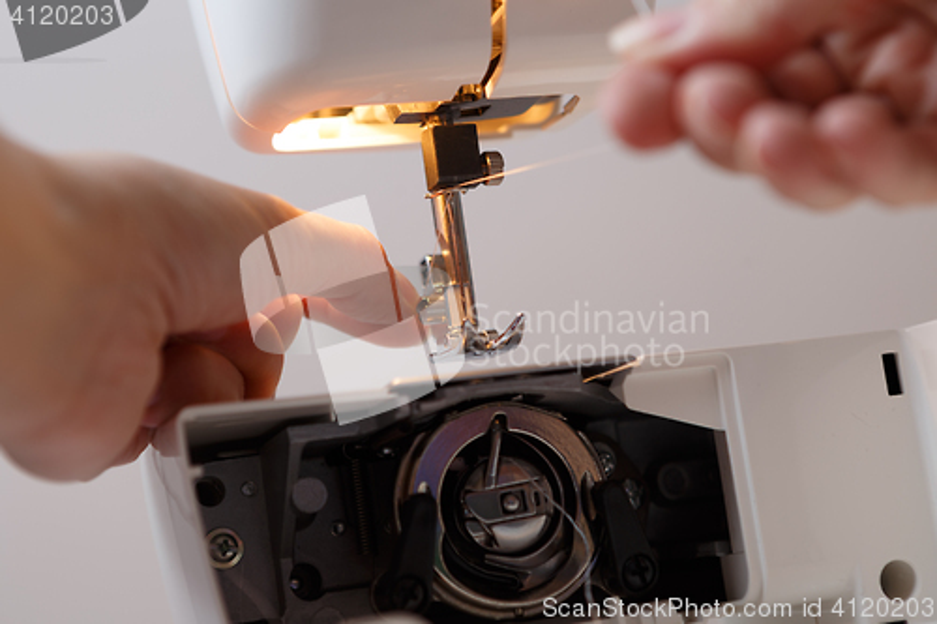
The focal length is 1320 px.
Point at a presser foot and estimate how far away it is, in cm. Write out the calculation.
Location: (467, 334)
Endpoints: (424, 325), (520, 341)
Apparent span = √((520 − 424)² + (341 − 325)²) = 97 px
True span ≈ 2.2 cm
Depth = focal length × true span ÷ apparent span = 1320 × 2.2 ÷ 97 = 29.9 cm
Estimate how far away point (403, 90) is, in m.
0.276
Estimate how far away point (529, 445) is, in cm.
29.2
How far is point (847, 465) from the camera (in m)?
0.297
